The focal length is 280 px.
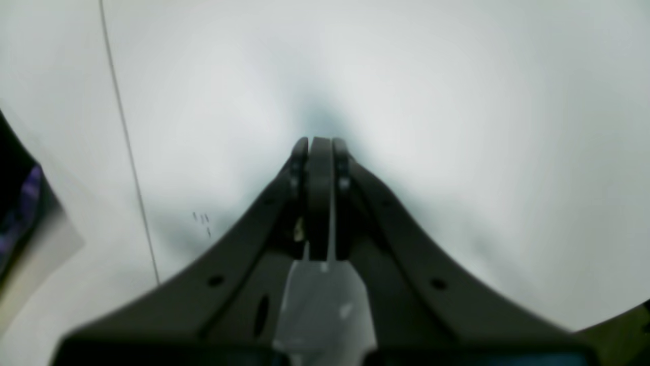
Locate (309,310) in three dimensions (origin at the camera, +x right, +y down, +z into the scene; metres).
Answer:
(-0.010, 0.080, 0.175)

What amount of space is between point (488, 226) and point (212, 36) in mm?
212

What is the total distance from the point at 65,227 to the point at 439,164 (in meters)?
0.235

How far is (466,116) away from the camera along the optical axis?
178 millimetres

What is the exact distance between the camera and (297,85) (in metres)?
0.172

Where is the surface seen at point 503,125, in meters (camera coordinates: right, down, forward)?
(0.115, -0.038, 0.179)

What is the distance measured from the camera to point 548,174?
0.598 feet

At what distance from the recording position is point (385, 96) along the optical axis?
0.575 ft

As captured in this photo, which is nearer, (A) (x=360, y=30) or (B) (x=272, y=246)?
(B) (x=272, y=246)

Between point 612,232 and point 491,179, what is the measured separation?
0.311 ft

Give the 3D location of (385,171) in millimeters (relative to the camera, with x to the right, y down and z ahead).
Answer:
(38, -8, 178)

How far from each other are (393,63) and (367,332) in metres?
0.171

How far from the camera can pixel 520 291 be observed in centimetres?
18.5

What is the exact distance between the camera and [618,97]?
0.182 m

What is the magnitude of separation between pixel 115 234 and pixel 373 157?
167 millimetres

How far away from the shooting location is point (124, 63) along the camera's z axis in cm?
16.6

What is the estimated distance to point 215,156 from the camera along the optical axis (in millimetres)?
172

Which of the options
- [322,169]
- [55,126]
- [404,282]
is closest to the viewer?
[404,282]

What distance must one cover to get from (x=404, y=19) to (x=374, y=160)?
90mm

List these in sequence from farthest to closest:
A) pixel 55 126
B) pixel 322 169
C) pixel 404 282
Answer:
pixel 55 126, pixel 322 169, pixel 404 282

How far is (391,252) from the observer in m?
0.067

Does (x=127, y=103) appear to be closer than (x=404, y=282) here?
No

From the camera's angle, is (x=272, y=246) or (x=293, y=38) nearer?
(x=272, y=246)
